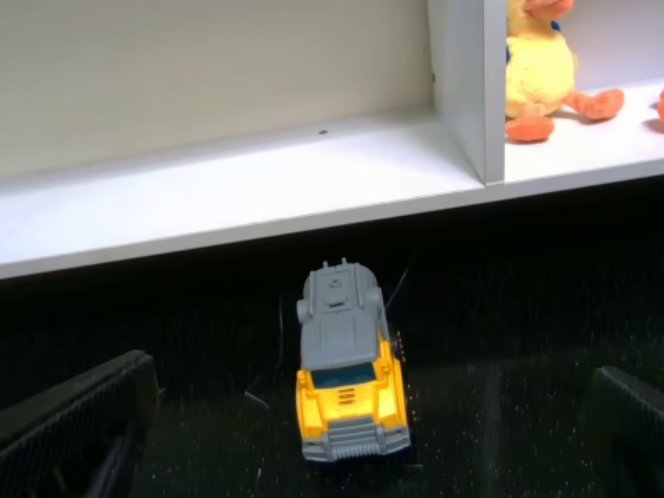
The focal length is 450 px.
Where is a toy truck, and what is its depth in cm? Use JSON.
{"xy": [349, 379], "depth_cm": 22.7}
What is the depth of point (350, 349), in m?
0.228
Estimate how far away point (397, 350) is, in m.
0.308
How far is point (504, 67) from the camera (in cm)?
25.7
